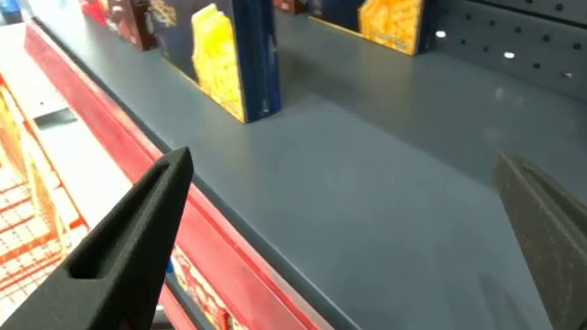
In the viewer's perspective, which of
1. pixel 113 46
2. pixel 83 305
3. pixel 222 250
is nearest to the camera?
pixel 83 305

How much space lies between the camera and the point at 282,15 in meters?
0.533

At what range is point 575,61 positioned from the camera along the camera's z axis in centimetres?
35.3

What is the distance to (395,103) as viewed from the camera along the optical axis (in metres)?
0.363

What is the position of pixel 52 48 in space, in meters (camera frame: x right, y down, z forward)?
(-0.278, -0.134, 0.473)

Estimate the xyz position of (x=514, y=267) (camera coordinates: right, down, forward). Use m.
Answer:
(0.134, 0.062, 0.228)

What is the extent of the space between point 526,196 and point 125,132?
339mm

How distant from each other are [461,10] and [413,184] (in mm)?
241

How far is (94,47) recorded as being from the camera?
1.574ft

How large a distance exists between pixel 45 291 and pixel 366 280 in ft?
0.591

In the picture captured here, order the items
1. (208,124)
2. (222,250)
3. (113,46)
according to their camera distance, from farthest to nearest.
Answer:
(113,46) > (208,124) > (222,250)

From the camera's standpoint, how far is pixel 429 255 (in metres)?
0.236

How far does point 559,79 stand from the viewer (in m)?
0.368

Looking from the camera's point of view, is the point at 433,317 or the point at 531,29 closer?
the point at 433,317

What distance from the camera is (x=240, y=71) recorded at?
31.5cm

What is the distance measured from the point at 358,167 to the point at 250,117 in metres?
0.107

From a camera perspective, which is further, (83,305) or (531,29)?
(531,29)

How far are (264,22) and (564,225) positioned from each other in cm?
26.1

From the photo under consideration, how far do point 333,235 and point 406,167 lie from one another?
0.290 feet

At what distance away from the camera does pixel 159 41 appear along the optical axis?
43.7 cm

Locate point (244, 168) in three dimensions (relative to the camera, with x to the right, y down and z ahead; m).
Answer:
(-0.037, 0.003, 0.304)

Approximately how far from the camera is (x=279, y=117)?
35.4cm

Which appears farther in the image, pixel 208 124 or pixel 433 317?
pixel 208 124
